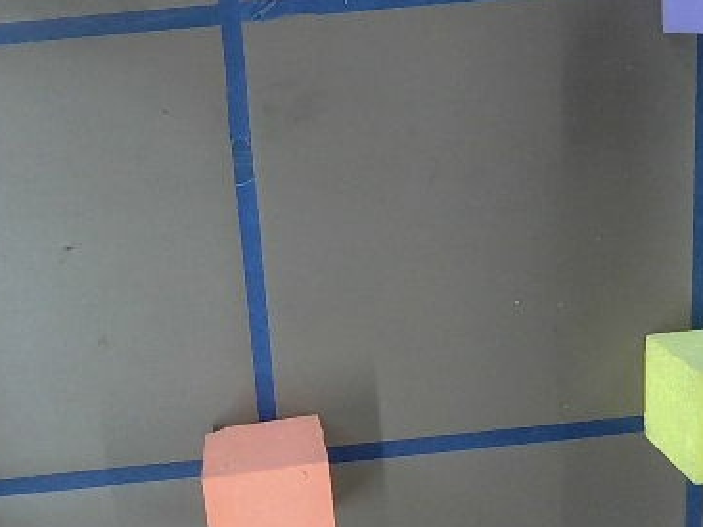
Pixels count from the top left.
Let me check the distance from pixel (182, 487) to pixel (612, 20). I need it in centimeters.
33.2 centimetres
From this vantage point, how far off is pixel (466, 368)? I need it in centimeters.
48.9 centimetres
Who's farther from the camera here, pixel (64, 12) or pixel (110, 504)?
pixel (110, 504)
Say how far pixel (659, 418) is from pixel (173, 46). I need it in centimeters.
31.6 centimetres
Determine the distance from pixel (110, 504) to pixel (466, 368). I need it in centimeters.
20.9 centimetres
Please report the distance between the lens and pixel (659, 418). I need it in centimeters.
48.5 centimetres
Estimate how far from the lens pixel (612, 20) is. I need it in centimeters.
45.0 centimetres
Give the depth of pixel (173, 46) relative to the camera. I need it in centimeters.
42.8 centimetres
